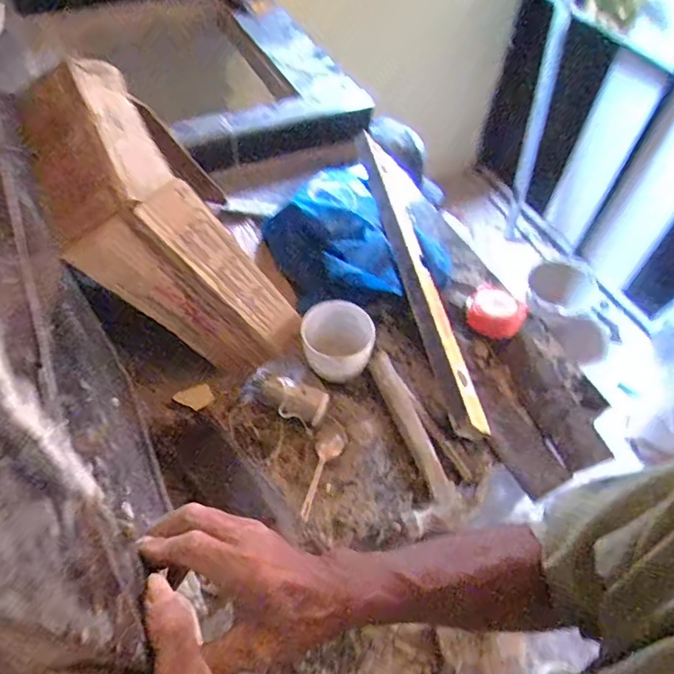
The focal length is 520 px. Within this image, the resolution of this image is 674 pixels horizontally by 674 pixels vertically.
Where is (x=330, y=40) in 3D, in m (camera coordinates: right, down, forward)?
(-0.013, -0.606, 1.059)

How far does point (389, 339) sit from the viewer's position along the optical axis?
2.513 feet

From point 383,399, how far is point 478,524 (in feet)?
0.63

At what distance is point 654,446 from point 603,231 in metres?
0.91

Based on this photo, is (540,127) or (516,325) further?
(540,127)

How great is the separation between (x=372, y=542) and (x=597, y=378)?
55.87 inches

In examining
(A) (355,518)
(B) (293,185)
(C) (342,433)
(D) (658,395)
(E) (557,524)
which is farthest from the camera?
(D) (658,395)

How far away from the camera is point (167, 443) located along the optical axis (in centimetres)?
60.9

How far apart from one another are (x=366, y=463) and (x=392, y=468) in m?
0.03

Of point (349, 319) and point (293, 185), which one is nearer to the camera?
point (349, 319)

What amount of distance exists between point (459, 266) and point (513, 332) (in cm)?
15.2

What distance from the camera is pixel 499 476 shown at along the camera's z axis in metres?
0.66

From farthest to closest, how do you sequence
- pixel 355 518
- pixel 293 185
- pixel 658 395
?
pixel 658 395
pixel 293 185
pixel 355 518

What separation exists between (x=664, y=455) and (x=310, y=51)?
1496 mm

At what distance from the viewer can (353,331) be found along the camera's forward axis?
0.72 metres

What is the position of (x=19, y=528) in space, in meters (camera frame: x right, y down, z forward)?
(-0.105, 0.063, 0.172)

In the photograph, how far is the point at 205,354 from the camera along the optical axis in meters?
0.67

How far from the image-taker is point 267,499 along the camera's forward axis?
613mm

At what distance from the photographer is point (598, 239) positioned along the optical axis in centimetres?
210.2

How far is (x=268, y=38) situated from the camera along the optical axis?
122.5 cm

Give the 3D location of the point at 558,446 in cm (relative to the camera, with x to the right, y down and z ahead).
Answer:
(29.9, 14.7, 70.1)

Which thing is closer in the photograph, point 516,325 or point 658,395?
point 516,325

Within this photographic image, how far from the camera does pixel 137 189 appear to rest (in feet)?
1.63
